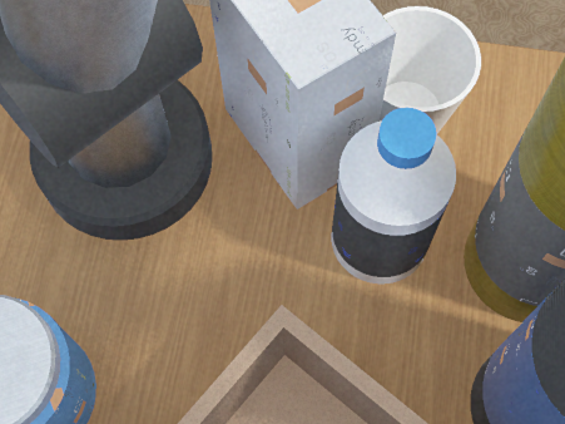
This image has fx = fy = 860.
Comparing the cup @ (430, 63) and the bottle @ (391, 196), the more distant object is the cup.
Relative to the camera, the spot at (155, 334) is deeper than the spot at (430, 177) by 0.101 m.
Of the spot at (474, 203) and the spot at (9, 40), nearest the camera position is the spot at (9, 40).
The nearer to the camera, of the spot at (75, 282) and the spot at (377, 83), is the spot at (377, 83).
